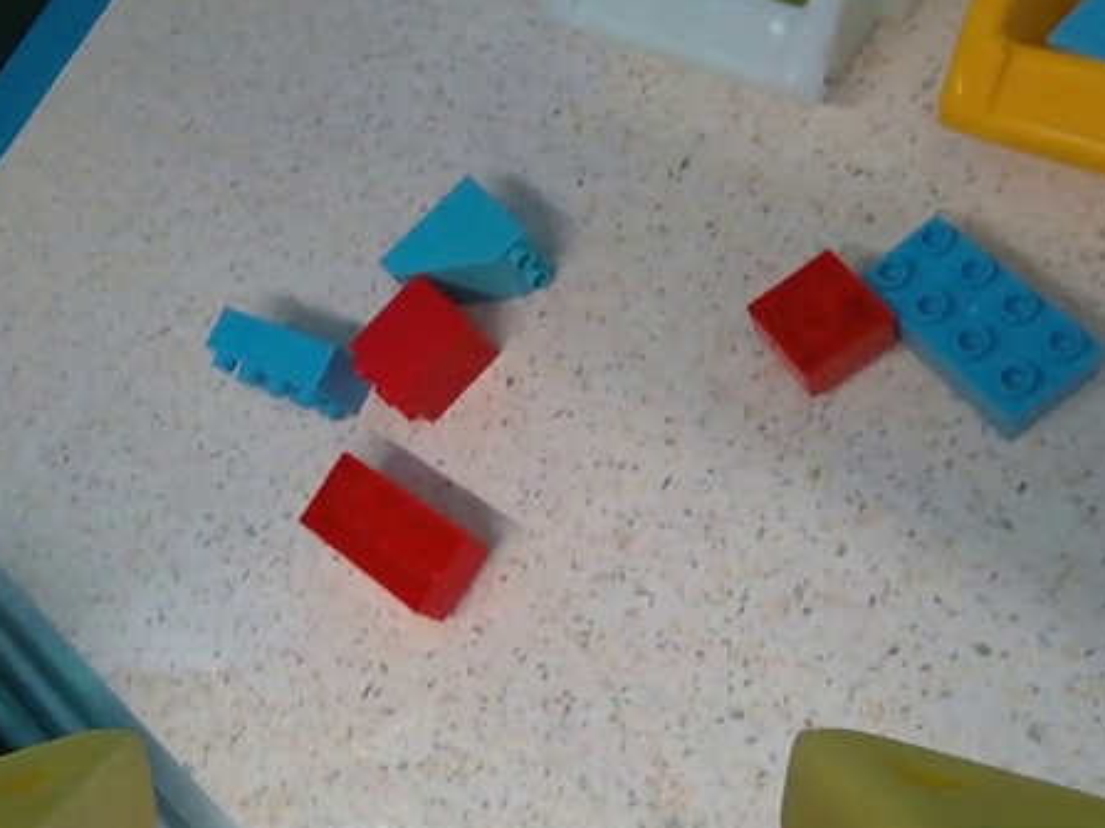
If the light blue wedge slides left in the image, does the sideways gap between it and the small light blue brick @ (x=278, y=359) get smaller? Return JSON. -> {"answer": "yes"}
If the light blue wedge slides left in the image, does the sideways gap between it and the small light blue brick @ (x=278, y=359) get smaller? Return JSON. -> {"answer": "yes"}
